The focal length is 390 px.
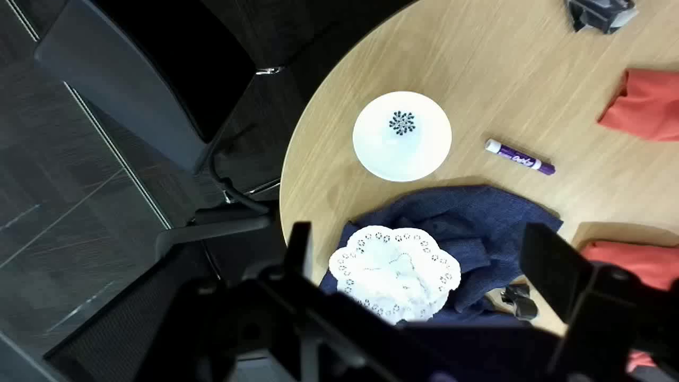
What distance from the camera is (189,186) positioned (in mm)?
1724

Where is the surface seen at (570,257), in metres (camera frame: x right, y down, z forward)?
(0.074, 0.021, 0.127)

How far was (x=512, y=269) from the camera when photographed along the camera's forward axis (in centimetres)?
73.3

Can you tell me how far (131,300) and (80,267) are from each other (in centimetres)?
150.5

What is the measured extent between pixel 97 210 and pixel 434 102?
184.4cm

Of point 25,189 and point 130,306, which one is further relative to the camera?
point 25,189

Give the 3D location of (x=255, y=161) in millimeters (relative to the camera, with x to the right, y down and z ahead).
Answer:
(-355, -128, 1588)

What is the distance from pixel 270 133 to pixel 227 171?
26.8 centimetres

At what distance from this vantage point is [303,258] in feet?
0.421

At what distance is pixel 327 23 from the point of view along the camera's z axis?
4.182ft

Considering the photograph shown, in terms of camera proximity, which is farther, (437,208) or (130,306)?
(130,306)

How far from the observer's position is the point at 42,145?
67.39 inches

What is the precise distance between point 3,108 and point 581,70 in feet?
6.775

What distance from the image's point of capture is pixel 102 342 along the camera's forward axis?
87.0 centimetres

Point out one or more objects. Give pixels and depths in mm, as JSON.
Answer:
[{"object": "round pale wooden table", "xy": [329, 133], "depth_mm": 662}, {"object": "small round white bowl", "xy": [402, 156], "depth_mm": 643}, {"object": "slim purple-and-white marker", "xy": [520, 157], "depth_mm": 621}]

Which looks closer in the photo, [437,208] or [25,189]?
[437,208]

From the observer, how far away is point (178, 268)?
3.616ft

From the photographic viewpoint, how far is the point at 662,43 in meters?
0.522
